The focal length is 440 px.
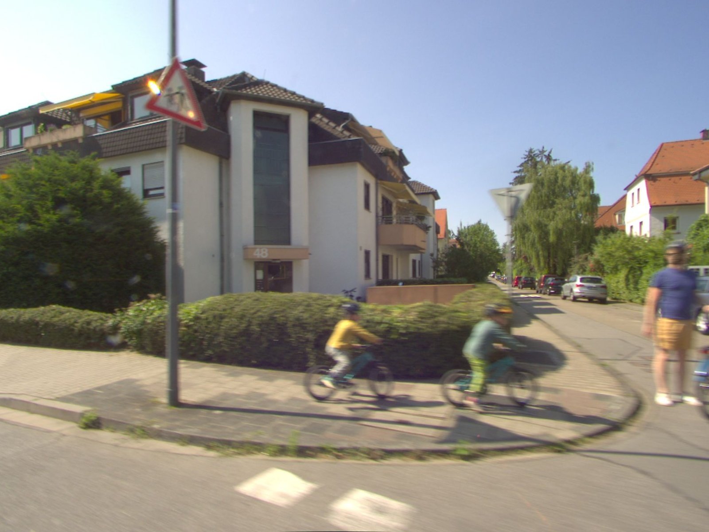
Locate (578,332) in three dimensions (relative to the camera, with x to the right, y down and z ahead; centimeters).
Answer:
(620, 177, 1235)

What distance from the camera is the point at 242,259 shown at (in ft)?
51.5

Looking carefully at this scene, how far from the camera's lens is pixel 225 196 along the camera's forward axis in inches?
644

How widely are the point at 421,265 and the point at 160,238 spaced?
81.8 feet

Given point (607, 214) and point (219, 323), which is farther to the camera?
point (607, 214)

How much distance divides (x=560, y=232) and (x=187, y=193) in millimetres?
41936

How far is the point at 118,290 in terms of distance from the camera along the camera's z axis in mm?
11175

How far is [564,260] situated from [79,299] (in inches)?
1909

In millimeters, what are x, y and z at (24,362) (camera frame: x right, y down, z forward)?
(-5927, 1673, 7509)

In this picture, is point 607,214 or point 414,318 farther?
point 607,214

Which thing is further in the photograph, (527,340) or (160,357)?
(527,340)

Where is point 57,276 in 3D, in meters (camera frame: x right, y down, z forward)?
(-7.18, 0.25, 10.18)

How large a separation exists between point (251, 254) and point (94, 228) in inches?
205

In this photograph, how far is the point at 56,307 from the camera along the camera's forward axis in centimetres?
882

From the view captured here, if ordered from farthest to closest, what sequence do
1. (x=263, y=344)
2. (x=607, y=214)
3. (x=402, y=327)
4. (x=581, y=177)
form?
(x=607, y=214) → (x=581, y=177) → (x=263, y=344) → (x=402, y=327)

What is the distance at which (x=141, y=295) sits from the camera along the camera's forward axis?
11.6 m

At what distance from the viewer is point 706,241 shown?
85.3ft

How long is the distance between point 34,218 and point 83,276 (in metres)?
1.83

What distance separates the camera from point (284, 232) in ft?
54.2

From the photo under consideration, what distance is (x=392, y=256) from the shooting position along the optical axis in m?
24.1

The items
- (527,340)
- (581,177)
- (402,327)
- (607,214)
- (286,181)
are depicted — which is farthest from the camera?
(607,214)

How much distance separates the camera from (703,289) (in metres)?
5.39

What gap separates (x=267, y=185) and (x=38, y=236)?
7.82 m
